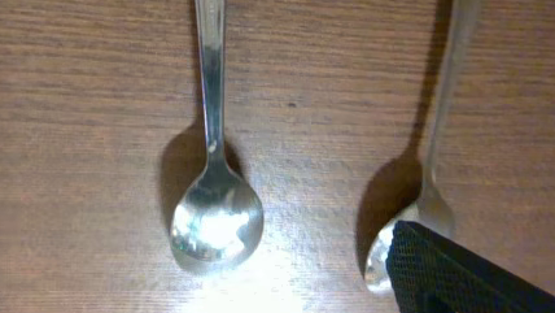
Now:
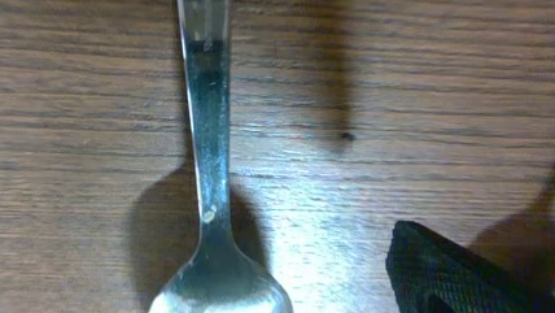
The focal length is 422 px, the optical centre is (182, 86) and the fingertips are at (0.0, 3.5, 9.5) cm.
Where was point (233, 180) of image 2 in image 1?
[226, 132]
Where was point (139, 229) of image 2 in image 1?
[166, 167]
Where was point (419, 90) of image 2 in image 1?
[331, 77]
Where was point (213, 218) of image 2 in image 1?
[214, 149]
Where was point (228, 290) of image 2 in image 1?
[224, 196]
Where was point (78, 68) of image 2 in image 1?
[136, 61]
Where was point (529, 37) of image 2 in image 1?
[387, 46]
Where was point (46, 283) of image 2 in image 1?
[104, 207]
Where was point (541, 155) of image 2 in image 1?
[405, 118]
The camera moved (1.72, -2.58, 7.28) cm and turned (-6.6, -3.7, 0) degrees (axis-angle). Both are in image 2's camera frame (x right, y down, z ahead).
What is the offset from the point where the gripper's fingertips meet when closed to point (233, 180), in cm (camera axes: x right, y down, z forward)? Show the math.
In image 1: (226, 132)
Lens distortion: small
With the camera's turn undone = (226, 132) rotated by (6.6, 3.7, 0) degrees = (253, 83)
Shift in y = 83 - 180 = -97 px
Pixels from centre = 83 - 86 = -3 px
Depth = (focal length · move down - pixels from centre · move ahead) / shift = (422 · (-2.58) - (-3) · 7.28) / (-97) = (-1088.76 - (-21.84)) / (-97) = -1066.92 / (-97) = 11.0 cm
Right of the camera = (x - centre x) · depth / focal length = (233 - 182) · 11.0 / 422 = 1.3 cm
Down from the camera = (y - centre y) · depth / focal length = (180 - 86) · 11.0 / 422 = 2.5 cm
Offset = (right, down, depth) - fingertips = (1.3, 2.5, 11.0) - (0.0, 3.5, 9.5) = (1.3, -1.0, 1.5) cm
Between the fingers? no
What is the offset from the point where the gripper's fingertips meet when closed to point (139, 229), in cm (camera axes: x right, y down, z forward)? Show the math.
In image 1: (166, 167)
Lens distortion: small
With the camera's turn undone = (166, 167) rotated by (6.6, 3.7, 0) degrees = (193, 117)
Shift in y = 117 - 229 = -112 px
Pixels from centre = 117 - 86 = 31 px
Depth = (focal length · move down - pixels from centre · move ahead) / shift = (422 · (-2.58) - 31 · 7.28) / (-112) = (-1088.76 - 225.68) / (-112) = -1314.44 / (-112) = 11.7 cm
Right of the camera = (x - centre x) · depth / focal length = (139 - 182) · 11.7 / 422 = -1.2 cm
Down from the camera = (y - centre y) · depth / focal length = (229 - 86) · 11.7 / 422 = 4.0 cm
Offset = (right, down, depth) - fingertips = (-1.2, 4.0, 11.7) - (0.0, 3.5, 9.5) = (-1.2, 0.5, 2.2) cm
Between the fingers? no
